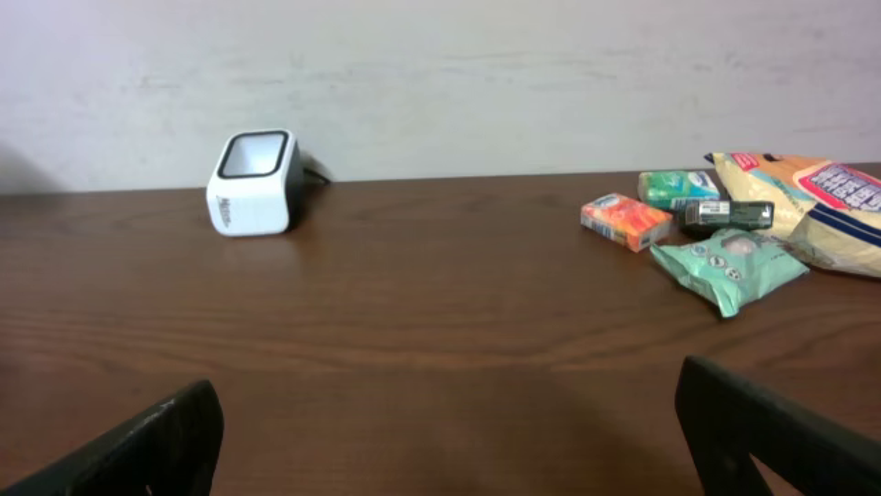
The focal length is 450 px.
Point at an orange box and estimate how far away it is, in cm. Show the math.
Pixel: (627, 218)
Edge pixels: (585, 204), (665, 238)
Size in the image = √((665 − 585)² + (238 − 204)²) = 87 px
Physical size ≈ 8.2 cm
Distance = focal length × physical size ÷ size in the image = 450 × 8.2 ÷ 87 = 42.4 cm
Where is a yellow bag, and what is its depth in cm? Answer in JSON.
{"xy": [812, 186], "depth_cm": 41.9}
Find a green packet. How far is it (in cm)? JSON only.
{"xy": [730, 266], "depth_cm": 35.1}
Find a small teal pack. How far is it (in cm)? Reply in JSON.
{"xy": [677, 186], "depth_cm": 47.6}
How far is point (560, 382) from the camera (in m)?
0.307
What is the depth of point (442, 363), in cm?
32.8
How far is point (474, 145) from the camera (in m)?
0.587
